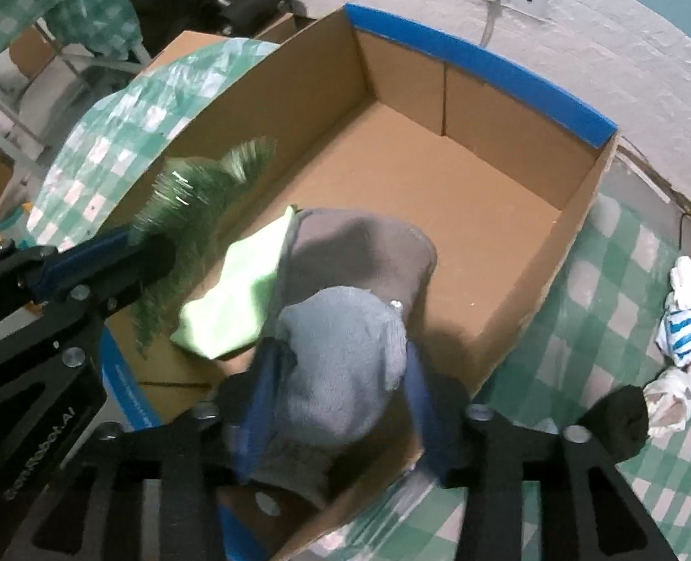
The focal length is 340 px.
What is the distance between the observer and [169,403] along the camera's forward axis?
186mm

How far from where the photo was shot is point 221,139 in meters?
0.224

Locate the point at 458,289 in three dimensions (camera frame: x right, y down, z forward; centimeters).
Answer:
(8.3, 0.7, 24.2)

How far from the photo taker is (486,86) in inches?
7.47

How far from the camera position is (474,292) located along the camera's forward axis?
23.9cm

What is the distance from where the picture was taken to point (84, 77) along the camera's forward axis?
1035 millimetres

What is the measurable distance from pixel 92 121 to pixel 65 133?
1.086 m

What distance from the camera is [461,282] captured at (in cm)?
24.3

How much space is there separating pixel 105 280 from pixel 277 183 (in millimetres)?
218

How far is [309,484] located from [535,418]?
0.544 feet

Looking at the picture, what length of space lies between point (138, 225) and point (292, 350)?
79 mm

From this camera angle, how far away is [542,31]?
1.620 feet

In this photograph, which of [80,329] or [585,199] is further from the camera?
[585,199]

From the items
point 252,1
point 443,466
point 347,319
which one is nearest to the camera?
point 443,466

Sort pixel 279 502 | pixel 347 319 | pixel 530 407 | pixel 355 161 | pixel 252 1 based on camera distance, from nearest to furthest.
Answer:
1. pixel 347 319
2. pixel 279 502
3. pixel 530 407
4. pixel 355 161
5. pixel 252 1

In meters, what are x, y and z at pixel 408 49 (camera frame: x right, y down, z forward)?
(0.049, -0.173, 0.210)

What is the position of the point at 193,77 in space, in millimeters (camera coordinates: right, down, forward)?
(-199, -263, 355)

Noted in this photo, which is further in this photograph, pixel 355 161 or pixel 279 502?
pixel 355 161

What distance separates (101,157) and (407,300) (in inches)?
16.89

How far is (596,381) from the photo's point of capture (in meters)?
0.213

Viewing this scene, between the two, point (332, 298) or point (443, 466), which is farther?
point (332, 298)

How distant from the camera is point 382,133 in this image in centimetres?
29.1

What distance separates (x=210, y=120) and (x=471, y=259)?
8.52 inches
